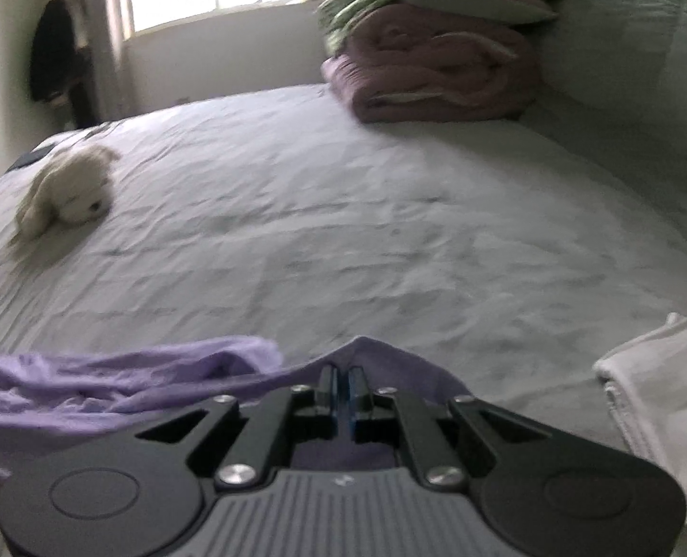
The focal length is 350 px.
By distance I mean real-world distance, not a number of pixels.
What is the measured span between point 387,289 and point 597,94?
0.687 meters

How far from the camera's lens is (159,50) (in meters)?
1.830

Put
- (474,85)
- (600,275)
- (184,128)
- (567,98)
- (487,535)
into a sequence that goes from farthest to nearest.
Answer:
(184,128) → (474,85) → (567,98) → (600,275) → (487,535)

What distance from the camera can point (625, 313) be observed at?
27.4 cm

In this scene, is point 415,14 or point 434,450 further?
point 415,14

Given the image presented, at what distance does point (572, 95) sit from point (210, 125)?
94.2 centimetres

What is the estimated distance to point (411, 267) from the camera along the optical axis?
0.347 m

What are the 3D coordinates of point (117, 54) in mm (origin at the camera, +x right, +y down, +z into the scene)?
(-1539, -1560, 1697)

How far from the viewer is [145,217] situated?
466 mm

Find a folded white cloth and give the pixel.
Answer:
(659, 399)

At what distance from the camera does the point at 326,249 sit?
0.375m

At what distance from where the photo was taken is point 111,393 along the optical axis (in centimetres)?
19.6

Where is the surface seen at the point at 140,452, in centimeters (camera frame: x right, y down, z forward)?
(-4.1, 3.5, 5.7)

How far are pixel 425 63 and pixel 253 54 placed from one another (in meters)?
1.762

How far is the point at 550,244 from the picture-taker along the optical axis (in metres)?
0.365

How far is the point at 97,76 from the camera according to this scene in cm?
172.0

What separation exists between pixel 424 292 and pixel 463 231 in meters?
0.120

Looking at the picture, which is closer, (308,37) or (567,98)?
(567,98)
